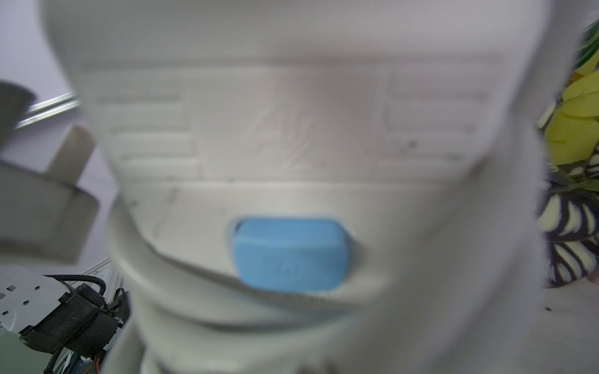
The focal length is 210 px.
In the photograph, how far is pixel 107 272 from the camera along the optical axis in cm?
58.7

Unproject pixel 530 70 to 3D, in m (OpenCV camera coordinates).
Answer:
(0.044, -0.020, 0.039)

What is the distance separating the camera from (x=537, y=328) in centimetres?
24.7

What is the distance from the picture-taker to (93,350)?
1.226ft

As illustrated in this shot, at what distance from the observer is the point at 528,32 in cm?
2.5

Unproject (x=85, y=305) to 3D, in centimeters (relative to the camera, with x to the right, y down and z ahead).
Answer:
(-34.7, 19.0, 34.6)

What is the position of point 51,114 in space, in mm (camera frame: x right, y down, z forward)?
(-570, -147, 487)

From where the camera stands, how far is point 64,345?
0.330 m

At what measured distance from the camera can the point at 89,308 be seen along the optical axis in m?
0.350

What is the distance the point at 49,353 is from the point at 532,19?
0.560m

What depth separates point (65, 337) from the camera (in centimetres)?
32.9

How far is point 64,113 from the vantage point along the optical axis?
0.508m

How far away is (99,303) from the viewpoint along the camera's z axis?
36.3 cm
